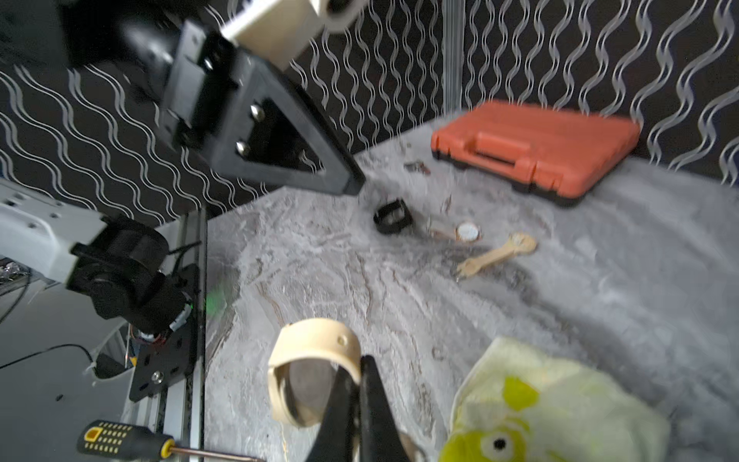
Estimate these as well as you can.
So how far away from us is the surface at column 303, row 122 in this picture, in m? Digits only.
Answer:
0.145
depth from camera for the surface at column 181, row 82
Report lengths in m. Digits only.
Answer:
0.136
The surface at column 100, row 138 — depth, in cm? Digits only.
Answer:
47.9
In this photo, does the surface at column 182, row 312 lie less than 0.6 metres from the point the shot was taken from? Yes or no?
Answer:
Yes
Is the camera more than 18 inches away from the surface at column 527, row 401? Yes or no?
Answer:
No
